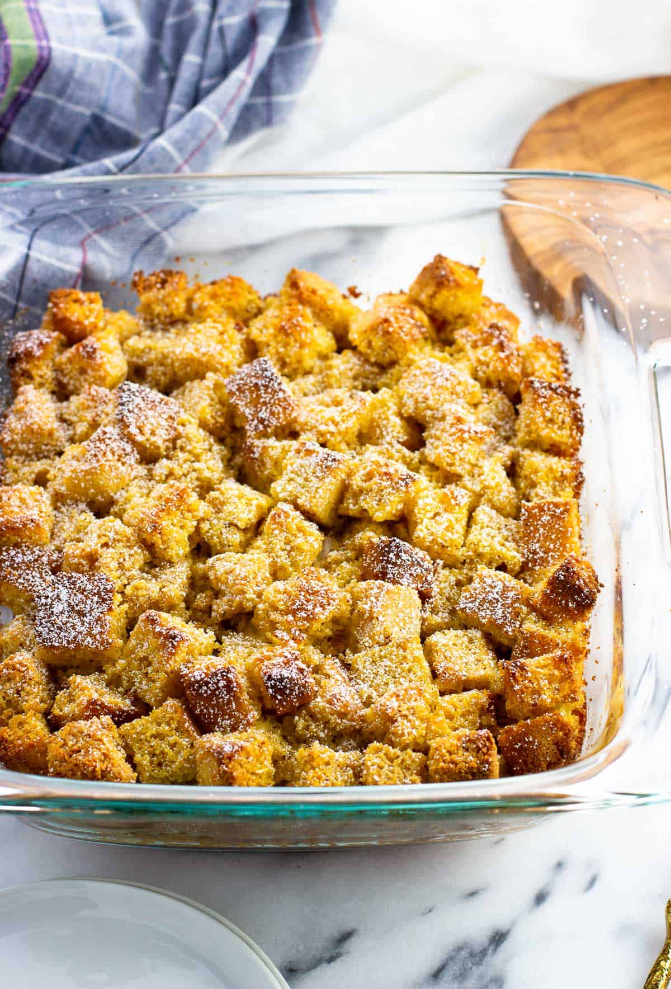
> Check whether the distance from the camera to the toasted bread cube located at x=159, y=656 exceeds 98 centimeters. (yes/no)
No.
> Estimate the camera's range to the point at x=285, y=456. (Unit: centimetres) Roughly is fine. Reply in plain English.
Roughly 54 centimeters.
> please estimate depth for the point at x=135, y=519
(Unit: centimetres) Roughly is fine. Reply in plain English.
Its depth is about 52 centimeters.
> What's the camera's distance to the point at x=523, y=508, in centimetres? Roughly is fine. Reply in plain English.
Estimated at 53 centimeters.
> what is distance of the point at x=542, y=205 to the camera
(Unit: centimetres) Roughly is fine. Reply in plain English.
It's 59 centimeters away.
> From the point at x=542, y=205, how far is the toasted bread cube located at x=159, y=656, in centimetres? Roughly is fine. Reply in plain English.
I get 23 centimeters.
